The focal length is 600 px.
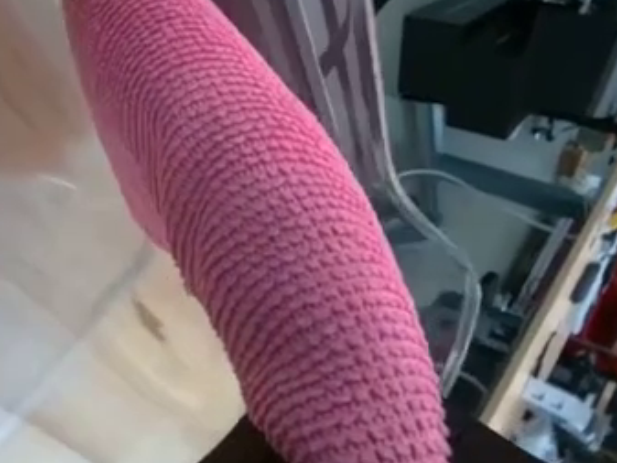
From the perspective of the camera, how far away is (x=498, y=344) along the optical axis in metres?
2.058

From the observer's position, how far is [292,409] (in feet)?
0.216

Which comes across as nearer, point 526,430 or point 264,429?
point 264,429

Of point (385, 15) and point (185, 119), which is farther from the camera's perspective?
point (385, 15)

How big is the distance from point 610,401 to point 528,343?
8.347 ft

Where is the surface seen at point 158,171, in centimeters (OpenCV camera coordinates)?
(-2.1, -0.8, 8.1)

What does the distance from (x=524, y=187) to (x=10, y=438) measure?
7.160ft

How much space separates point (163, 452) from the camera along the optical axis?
9.95 inches

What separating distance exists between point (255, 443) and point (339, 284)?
0.021 metres

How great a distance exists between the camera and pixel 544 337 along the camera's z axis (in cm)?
165.3

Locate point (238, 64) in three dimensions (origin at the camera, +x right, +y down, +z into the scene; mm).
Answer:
(-10, -24, 86)

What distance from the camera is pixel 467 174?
2289mm

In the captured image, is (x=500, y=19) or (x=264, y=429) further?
(x=500, y=19)

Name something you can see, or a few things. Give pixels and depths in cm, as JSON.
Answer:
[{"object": "pink towel", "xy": [260, 299], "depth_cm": 7.0}]

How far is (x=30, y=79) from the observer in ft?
0.493

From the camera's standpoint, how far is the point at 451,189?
2502 millimetres

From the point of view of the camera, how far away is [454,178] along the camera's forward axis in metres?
2.312

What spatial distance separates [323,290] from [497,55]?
198.2 centimetres
